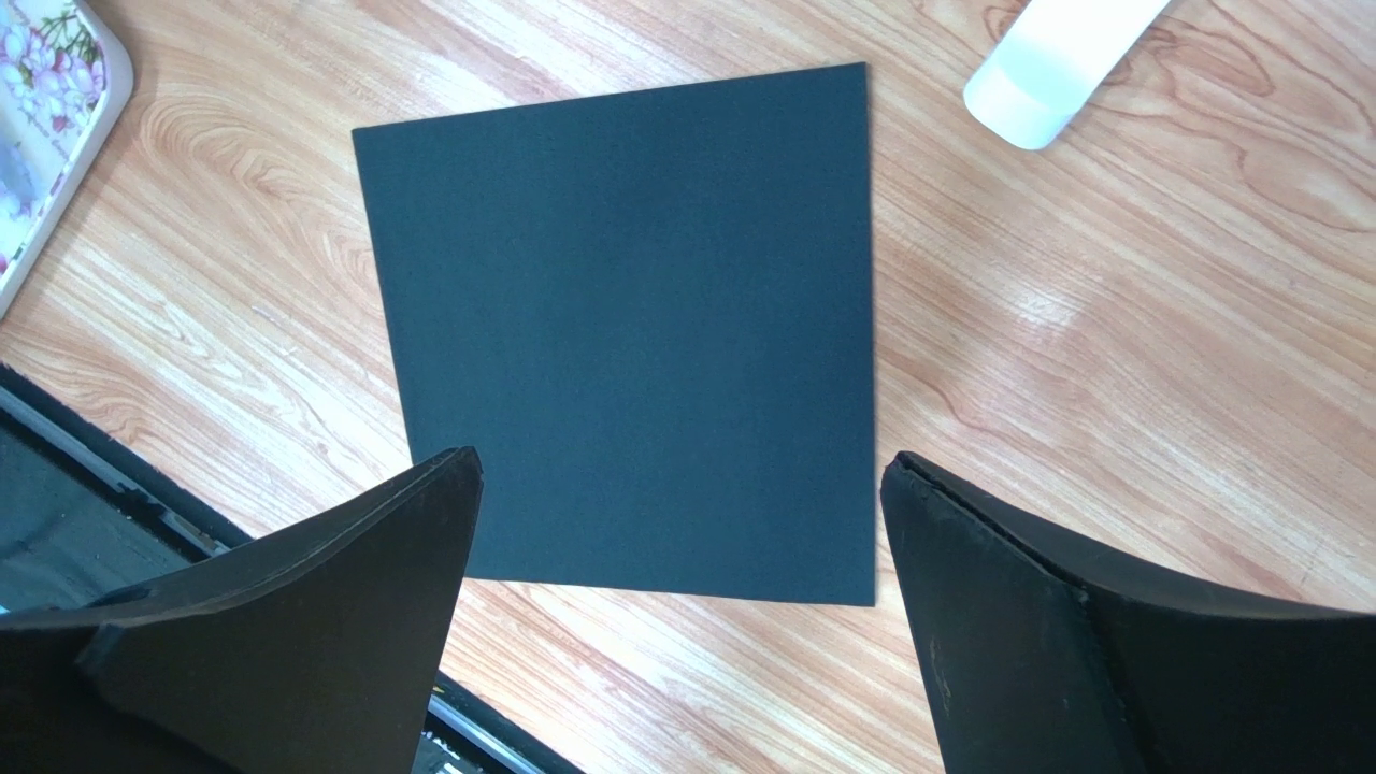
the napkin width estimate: 19.9 centimetres
